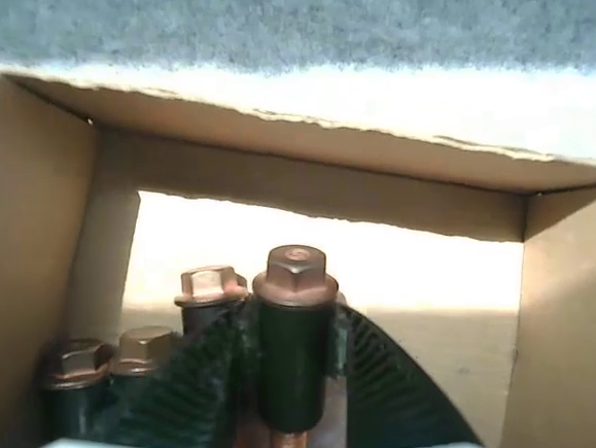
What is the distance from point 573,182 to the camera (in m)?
0.12

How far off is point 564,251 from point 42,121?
0.461 feet

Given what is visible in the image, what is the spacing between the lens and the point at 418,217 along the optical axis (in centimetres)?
14.9

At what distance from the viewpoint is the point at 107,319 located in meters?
0.14

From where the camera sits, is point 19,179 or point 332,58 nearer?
point 19,179

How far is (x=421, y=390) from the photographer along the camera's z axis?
0.09m

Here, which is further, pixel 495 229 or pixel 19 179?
pixel 495 229

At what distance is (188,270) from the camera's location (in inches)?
5.75

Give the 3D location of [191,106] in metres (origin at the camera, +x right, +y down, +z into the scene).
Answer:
(-0.024, -0.026, 0.105)

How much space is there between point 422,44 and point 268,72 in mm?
52

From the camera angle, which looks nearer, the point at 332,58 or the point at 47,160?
the point at 47,160

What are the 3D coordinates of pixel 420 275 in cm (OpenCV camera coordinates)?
(4.0, 1.7, 14.8)

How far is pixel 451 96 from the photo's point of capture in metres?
0.15

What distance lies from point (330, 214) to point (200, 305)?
4.9 cm

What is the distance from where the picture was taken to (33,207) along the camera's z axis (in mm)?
116

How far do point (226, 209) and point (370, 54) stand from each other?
2.73 inches

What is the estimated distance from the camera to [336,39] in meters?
0.15
